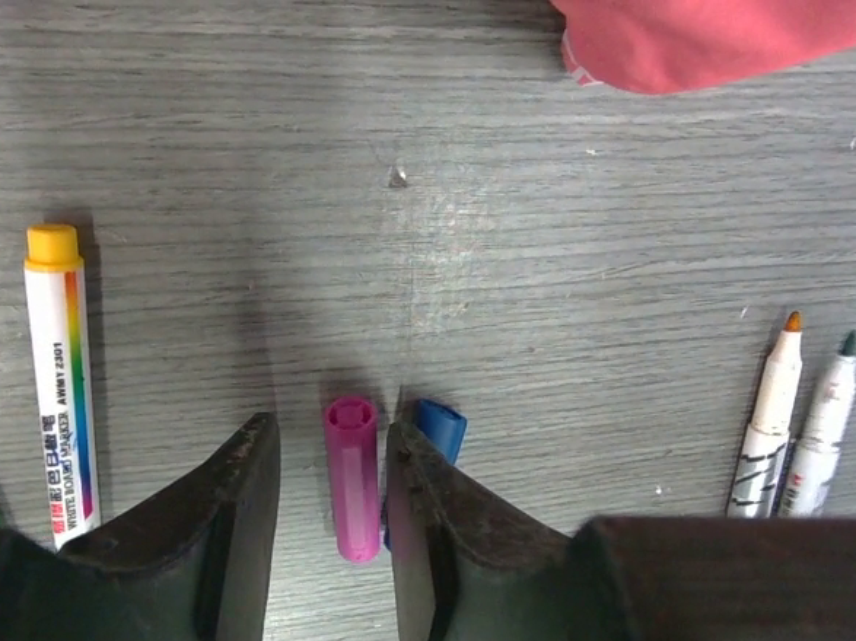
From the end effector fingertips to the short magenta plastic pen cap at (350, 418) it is 0.7 centimeters.
